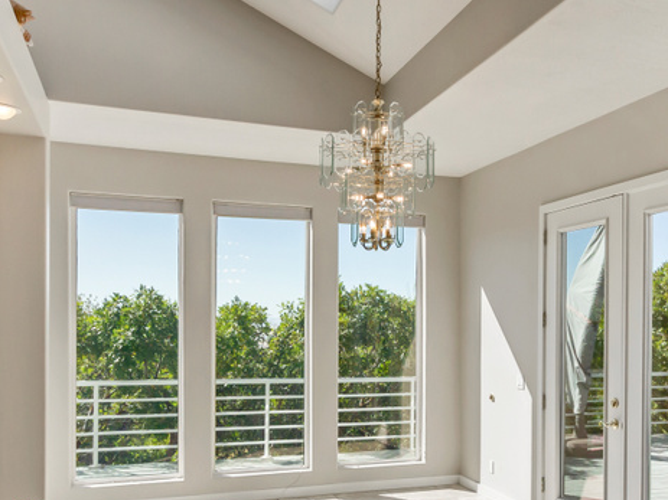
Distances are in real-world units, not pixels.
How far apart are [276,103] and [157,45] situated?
77 centimetres

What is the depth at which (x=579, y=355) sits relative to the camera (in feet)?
14.4

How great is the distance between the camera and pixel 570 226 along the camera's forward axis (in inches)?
177

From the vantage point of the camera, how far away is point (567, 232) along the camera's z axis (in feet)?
15.1

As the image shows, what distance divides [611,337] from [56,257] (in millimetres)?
3788

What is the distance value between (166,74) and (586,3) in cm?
265

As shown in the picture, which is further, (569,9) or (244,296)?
(244,296)

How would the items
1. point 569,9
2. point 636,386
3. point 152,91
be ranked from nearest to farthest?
point 569,9, point 636,386, point 152,91

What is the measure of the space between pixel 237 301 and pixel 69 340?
1213 millimetres

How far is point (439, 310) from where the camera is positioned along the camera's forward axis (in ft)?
19.6

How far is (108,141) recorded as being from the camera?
5.29m

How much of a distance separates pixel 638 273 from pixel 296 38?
104 inches

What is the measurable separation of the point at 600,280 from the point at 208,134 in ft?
9.01

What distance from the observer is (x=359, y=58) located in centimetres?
474

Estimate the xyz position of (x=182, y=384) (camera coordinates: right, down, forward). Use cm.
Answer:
(-111, 102, 540)

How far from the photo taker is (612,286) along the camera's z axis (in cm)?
404

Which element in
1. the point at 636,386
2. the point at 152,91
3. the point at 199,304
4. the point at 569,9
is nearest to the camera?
the point at 569,9

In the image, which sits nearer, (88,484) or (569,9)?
(569,9)

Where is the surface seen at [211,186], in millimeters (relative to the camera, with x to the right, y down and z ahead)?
(-901, -457, 5579)

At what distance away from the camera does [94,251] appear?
5.39 metres

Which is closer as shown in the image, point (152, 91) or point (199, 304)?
point (152, 91)

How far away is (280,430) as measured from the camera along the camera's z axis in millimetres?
5698

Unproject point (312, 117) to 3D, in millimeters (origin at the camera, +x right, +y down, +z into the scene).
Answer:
(-121, -851, 4823)
